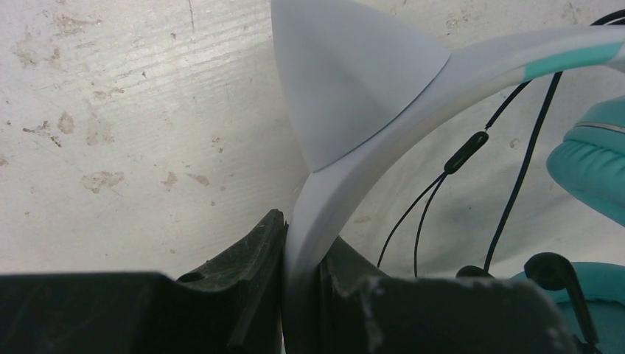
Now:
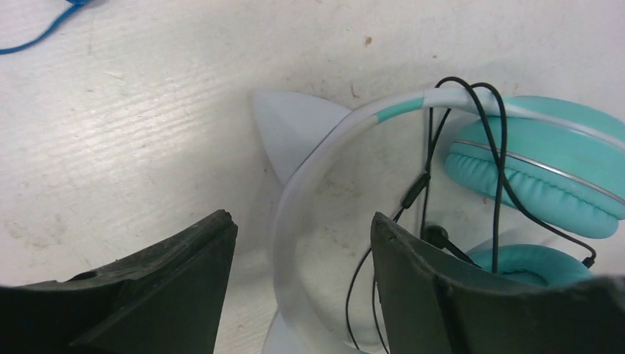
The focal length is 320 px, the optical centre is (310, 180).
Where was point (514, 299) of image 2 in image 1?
on the gripper
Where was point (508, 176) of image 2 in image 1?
moved
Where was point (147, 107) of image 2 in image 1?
out of view
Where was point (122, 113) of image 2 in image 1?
out of view
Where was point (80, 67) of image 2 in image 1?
out of view
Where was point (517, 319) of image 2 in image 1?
on the gripper
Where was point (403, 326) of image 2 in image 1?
on the gripper
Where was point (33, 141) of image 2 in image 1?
out of view
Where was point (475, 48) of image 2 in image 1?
out of view
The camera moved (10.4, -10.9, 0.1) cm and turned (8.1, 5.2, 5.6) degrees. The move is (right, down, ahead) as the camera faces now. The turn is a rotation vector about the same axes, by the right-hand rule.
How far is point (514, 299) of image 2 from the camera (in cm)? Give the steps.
Same point in image 1: it moves with the camera, so can't triangulate
Estimated depth ~ 4.2 cm
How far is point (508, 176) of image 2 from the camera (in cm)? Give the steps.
Same point in image 1: it moved, so can't triangulate
Estimated depth ~ 14.3 cm
